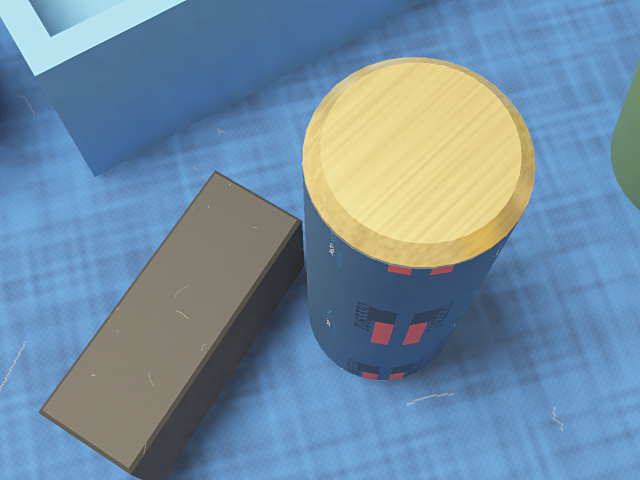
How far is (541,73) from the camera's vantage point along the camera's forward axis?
350mm

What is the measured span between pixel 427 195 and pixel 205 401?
0.448 feet

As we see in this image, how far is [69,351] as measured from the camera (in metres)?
0.31

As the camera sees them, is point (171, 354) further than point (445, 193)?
Yes

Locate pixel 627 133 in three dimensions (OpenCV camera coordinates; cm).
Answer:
(11.2, -3.9, 30.7)

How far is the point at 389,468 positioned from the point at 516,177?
0.14 metres

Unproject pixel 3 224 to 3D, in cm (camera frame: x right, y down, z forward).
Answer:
(-12.2, -0.6, 32.6)

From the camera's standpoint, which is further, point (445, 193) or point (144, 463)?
point (144, 463)

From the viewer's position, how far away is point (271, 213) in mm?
276

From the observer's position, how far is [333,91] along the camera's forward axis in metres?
0.20

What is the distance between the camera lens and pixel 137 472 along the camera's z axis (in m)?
0.25

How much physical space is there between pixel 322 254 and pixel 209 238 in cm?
7.3

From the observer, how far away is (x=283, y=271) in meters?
0.29

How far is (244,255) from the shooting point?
0.27 m

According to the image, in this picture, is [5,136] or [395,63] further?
[5,136]

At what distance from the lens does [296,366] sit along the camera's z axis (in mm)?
307

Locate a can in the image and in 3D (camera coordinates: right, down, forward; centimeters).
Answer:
(407, 208), at (1.9, -0.7, 18.4)

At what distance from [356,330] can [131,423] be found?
0.07m
